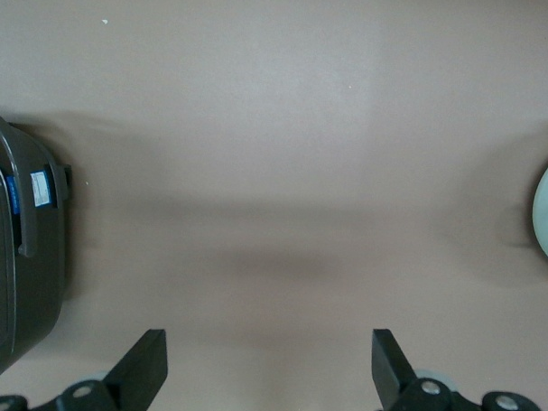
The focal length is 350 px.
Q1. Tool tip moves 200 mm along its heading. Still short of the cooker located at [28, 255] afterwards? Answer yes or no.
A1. yes

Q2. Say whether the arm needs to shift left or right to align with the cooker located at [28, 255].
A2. left

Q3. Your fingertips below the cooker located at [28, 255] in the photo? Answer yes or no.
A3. yes

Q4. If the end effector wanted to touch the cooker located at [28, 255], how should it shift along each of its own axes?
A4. left: 321 mm, down: 25 mm and forward: 270 mm

